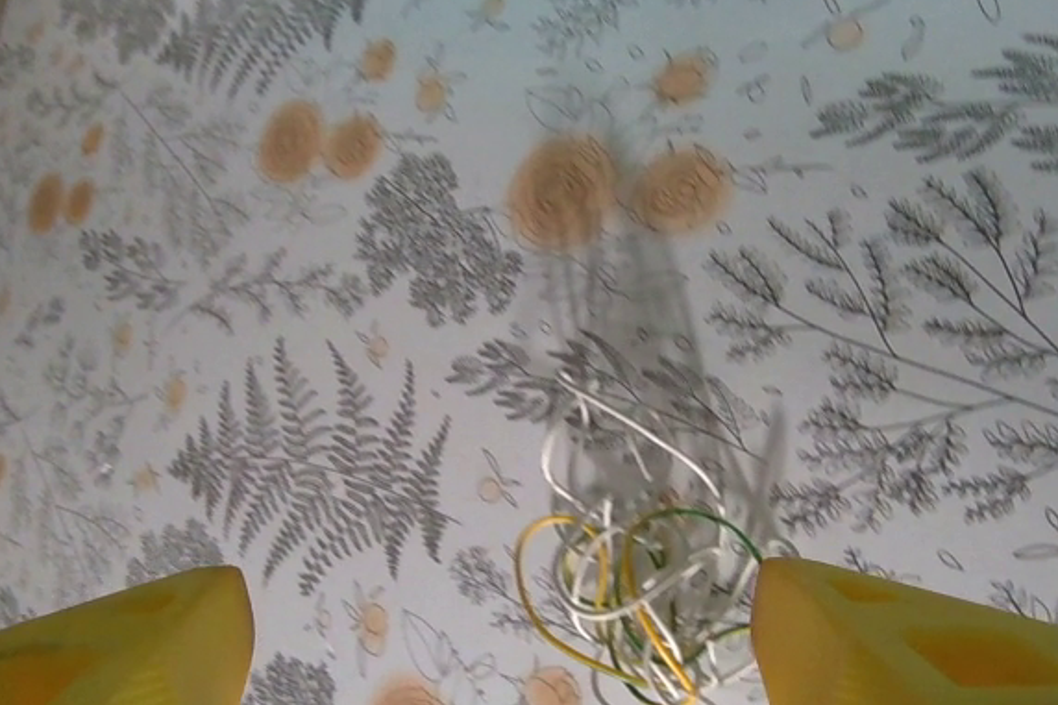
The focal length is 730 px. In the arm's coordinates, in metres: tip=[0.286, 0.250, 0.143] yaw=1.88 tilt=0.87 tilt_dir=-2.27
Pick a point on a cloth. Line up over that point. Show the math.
Cloth: pixel (304, 435)
Going straight down, the gripper lands at: (746, 550)
Offset right in the image ≈ -0.170 m
Offset up in the image ≈ 0.044 m
Image right, in the arm's axes = (cos(yaw), sin(yaw)) = (cos(1.88), sin(1.88)) = (-0.304, 0.953)
Image up, in the arm's axes = (-sin(yaw), cos(yaw)) = (-0.953, -0.304)
Move = offset right × image right + offset up × image up = -0.170 × (-0.304, 0.953) + 0.044 × (-0.953, -0.304) = (0.010, -0.175) m
Goal = tip + move = (0.286, 0.250) + (0.010, -0.175) = (0.296, 0.075) m
Distance to move = √(0.010² + (-0.175)²) = 0.175 m
Already lined up (within 0.02 m)? 0.175 ≥ 0.02, so no
